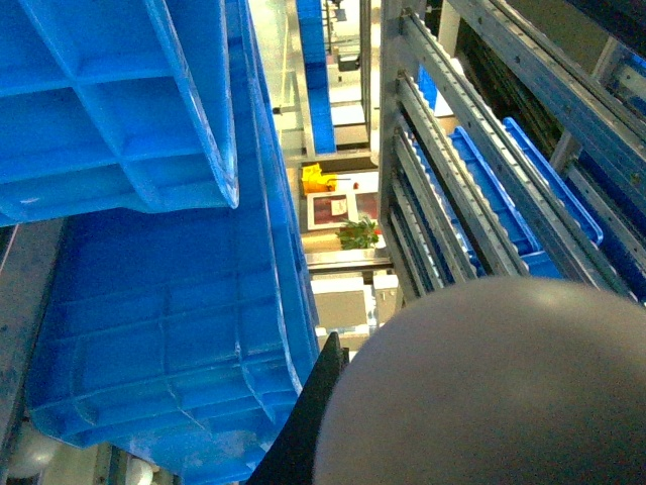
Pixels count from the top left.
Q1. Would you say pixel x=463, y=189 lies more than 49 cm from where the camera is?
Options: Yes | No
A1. Yes

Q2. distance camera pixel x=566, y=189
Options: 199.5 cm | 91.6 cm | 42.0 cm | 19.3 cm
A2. 91.6 cm

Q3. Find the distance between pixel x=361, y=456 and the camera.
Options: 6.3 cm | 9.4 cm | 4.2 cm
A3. 6.3 cm

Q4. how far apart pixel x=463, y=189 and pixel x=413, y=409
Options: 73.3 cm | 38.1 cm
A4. 73.3 cm

